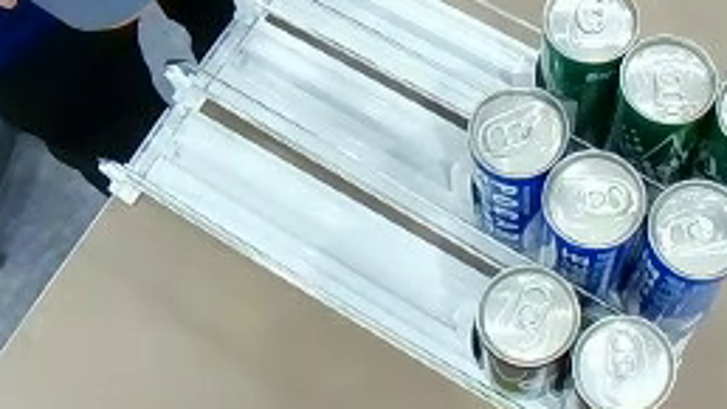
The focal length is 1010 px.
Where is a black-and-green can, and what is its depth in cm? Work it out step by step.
Location: (590, 12)
Endpoints: (542, 45), (618, 68)
Size in pixels = sqrt((618 - 542)**2 + (68 - 45)**2) = 79 px
Real size ~ 4.2 cm
Depth = focal length * real size / size in pixels = 1010 * 4.2 / 79 = 53.7 cm
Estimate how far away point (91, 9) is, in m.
0.418
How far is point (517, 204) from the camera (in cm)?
54.0
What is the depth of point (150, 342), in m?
0.647
